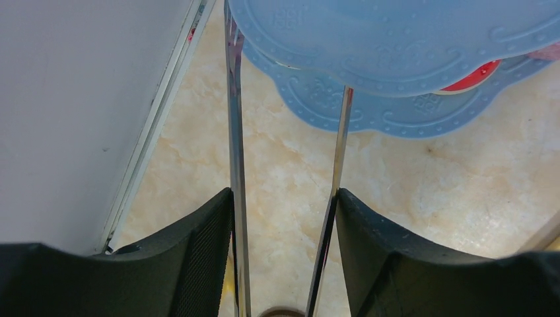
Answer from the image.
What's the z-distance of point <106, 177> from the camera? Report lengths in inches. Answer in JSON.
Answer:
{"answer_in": 14.7}
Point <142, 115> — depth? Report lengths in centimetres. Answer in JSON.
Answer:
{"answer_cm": 36.4}
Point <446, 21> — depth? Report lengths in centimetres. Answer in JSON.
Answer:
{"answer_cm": 12.9}
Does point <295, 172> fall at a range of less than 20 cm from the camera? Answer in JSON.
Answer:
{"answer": false}
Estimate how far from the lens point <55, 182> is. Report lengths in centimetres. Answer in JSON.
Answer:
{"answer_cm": 30.7}
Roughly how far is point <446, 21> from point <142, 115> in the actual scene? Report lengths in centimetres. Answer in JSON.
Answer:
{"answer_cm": 34.8}
